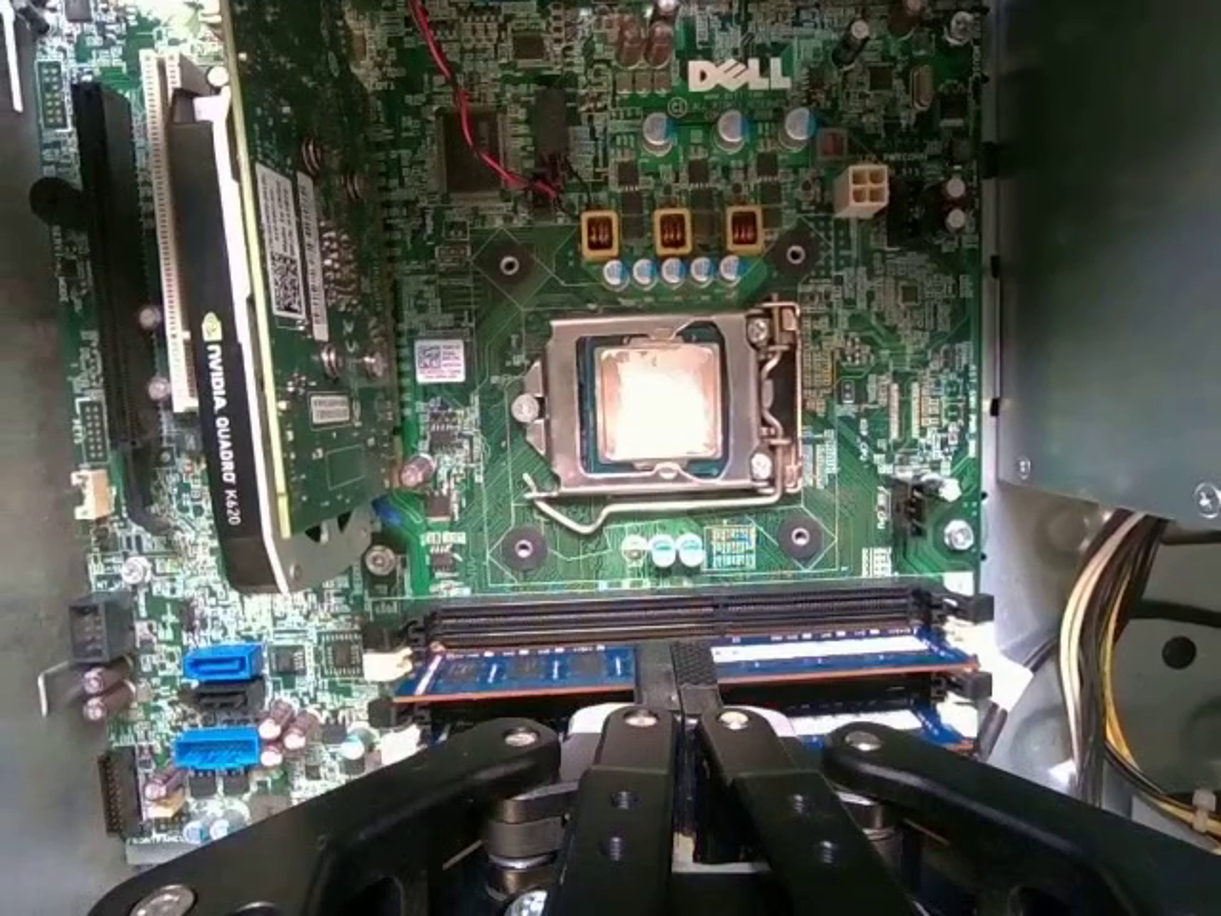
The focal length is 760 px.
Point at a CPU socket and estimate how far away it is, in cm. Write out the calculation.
Position in the image: (638, 405)
Endpoints: (520, 422), (800, 400)
Span in pixels = sqrt((800 - 520)^2 + (422 - 400)^2) = 281 px
Actual span ≈ 7.4 cm
Depth = focal length * actual span / span in pixels = 760 * 7.4 / 281 = 20.0 cm
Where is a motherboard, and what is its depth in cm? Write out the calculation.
Position in the image: (516, 304)
Endpoints: (73, 432), (977, 432)
Span in pixels = 977 - 73 = 904 px
Actual span ≈ 24.4 cm
Depth = focal length * actual span / span in pixels = 760 * 24.4 / 904 = 20.5 cm
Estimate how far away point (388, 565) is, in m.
0.204
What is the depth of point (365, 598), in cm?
20.6
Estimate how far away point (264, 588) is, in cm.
13.8
